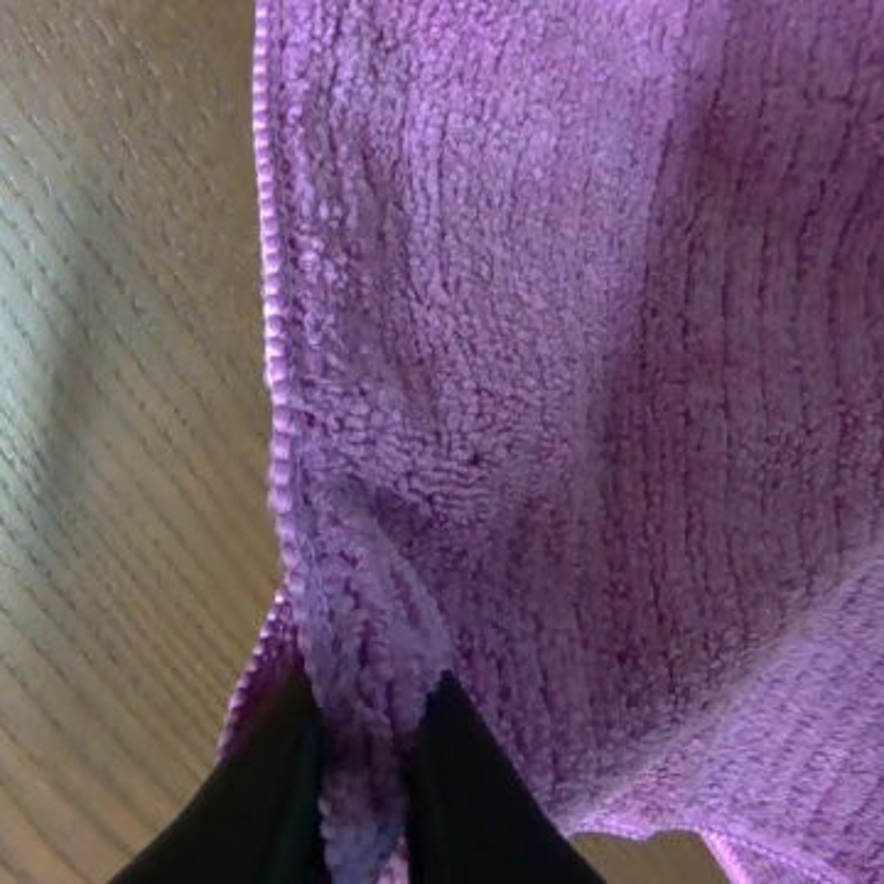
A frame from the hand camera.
Figure out the three-component gripper-frame offset to the soft lilac terry cloth at (683,364).
[1] left by 62 mm, up by 20 mm, forward by 76 mm
[2] right by 62 mm, up by 20 mm, forward by 76 mm
[2] right by 62 mm, up by 20 mm, forward by 76 mm
